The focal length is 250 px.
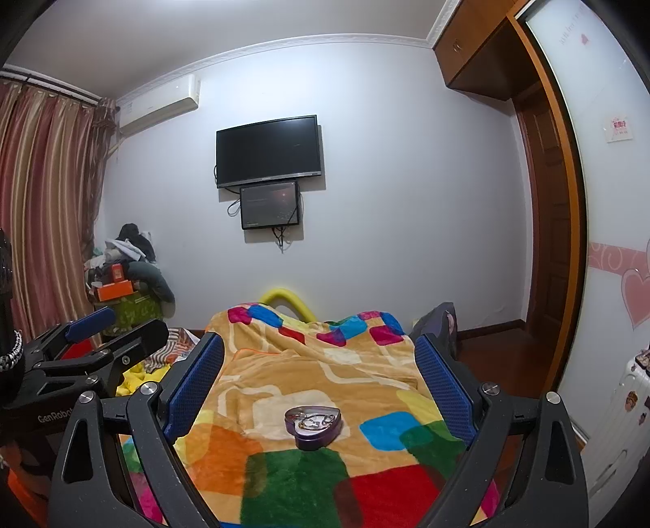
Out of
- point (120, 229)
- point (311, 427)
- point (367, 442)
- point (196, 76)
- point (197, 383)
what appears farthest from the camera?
point (120, 229)

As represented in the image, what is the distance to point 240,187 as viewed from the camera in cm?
159.1

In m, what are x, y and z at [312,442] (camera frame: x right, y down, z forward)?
(-0.006, 0.272, 0.328)

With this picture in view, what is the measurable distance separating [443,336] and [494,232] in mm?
941

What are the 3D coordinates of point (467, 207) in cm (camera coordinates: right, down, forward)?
(111.9, -45.1, 157.7)

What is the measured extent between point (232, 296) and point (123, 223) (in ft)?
4.13

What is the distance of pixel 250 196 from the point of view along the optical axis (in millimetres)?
1569

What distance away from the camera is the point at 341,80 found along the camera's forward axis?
58.19 inches

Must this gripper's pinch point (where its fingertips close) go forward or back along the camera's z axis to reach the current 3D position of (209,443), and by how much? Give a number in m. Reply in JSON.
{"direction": "forward", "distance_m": 0.171}

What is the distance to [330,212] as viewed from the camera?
1639mm

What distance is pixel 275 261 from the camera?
1.71m

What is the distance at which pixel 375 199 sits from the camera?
160.8cm

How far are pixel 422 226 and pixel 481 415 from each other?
172.5 cm

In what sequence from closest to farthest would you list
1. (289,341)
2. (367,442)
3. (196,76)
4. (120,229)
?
(367,442), (289,341), (196,76), (120,229)

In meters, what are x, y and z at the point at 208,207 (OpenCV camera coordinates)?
(-0.785, -0.444, 1.675)

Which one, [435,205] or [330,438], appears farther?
[435,205]

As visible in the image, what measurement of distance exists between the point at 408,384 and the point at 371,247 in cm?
115.4

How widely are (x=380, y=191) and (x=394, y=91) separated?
0.83 m

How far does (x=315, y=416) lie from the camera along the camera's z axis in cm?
40.5

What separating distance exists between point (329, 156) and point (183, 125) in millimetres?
1223

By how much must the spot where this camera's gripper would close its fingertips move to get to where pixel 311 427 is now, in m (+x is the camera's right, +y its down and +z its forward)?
(-0.009, 0.235, 0.242)

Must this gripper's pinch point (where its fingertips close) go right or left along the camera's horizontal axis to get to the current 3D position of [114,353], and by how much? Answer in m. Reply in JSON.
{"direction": "left", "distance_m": 0.105}

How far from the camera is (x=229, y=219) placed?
66.20 inches

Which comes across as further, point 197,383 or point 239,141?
point 239,141

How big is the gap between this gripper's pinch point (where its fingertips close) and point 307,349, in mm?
703

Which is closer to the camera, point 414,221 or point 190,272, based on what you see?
point 414,221

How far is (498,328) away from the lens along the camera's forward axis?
1709 mm
